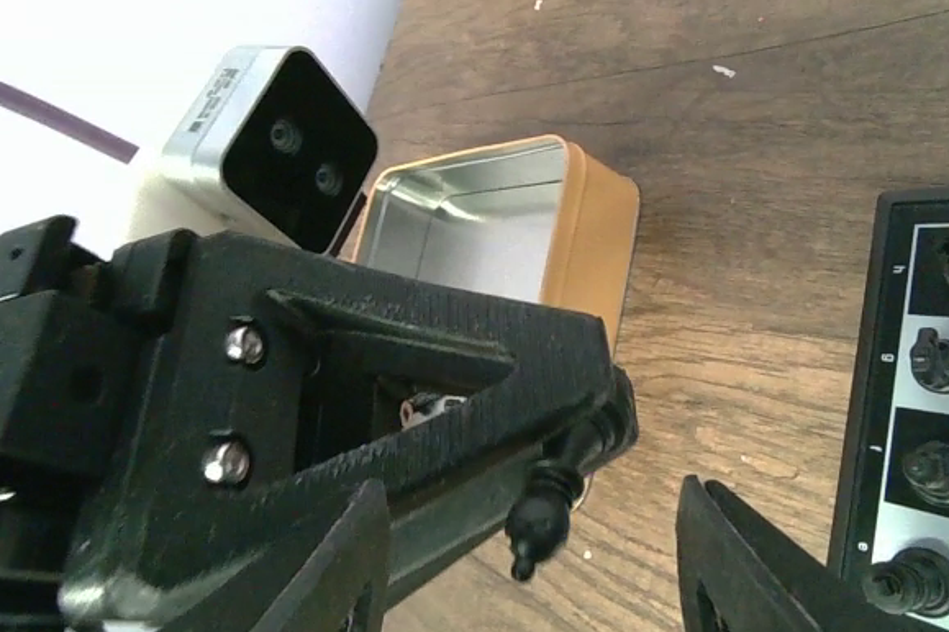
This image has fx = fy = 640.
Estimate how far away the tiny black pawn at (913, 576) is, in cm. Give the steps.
Real size ≈ 1.9 cm
Edge pixels: (910, 612), (917, 547)
Size in pixels = √((917 − 910)² + (612 − 547)²) = 65 px
Depth = focal length × real size ÷ size in pixels = 640 × 1.9 ÷ 65 = 18.7 cm
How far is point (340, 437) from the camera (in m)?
0.14
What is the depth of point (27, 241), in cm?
11.2
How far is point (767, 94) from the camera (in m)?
0.30
